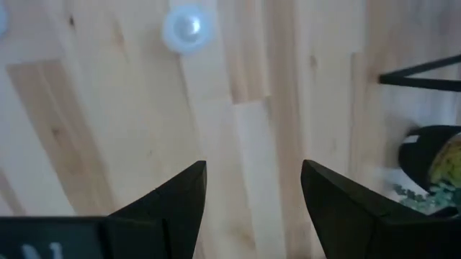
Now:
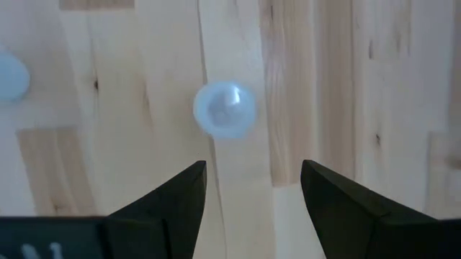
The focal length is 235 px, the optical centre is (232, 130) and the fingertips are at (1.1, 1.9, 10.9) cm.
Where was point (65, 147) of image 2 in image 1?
[53, 78]
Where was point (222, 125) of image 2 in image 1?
[187, 41]
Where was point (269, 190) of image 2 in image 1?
[230, 107]
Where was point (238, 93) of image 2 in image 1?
[198, 23]
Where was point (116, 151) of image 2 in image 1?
[99, 79]
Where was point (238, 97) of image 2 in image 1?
[198, 26]
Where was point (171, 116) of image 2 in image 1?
[142, 44]
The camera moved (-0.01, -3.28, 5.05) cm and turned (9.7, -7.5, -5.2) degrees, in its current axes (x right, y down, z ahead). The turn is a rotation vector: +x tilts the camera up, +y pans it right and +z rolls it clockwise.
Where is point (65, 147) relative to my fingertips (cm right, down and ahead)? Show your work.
In image 1: (53, 78)
Lens distortion: small
Without the rotation = (53, 78) rotated by (-9.7, 7.5, 5.2) degrees = (104, 108)
Disparity in x = 104 - 65 = 39 px
Pixels from centre = 104 - 232 = -128 px
Depth = (focal length × move right - pixels from centre × move ahead) / disparity = (235 × (-0.01) - (-128) × 5.05) / 39 = (-2.35 - (-646.4)) / 39 = 644.05 / 39 = 16.5 cm
Right of the camera ≈ -11.9 cm
Down from the camera ≈ 1.2 cm
From the fingertips = (right, down, depth) - fingertips = (-11.9, 1.2, 16.5) - (1.1, 1.9, 10.9) = (-13.0, -0.7, 5.6) cm
If I closed now, would that point be between the fingertips? no
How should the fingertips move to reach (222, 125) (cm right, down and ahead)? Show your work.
In image 1: (187, 41)
Lens distortion: small
Without the rotation = (187, 41) rotated by (-9.7, 7.5, 5.2) degrees = (226, 83)
Disparity in y = 83 - 125 = -42 px
Pixels from centre = 83 - 130 = -47 px
Depth = (focal length × move down - pixels from centre × move ahead) / disparity = (235 × (-3.28) - (-47) × 5.05) / (-42) = (-770.8 - (-237.35)) / (-42) = -533.45 / (-42) = 12.7 cm
Right of the camera = (x - centre x) × depth / focal length = (222 - 232) × 12.7 / 235 = -0.5 cm
Down from the camera = (y - centre y) × depth / focal length = (125 - 130) × 12.7 / 235 = -0.3 cm
From the fingertips = (right, down, depth) - fingertips = (-0.5, -0.3, 12.7) - (1.1, 1.9, 10.9) = (-1.6, -2.2, 1.8) cm
If I closed now, would that point be between the fingertips? no
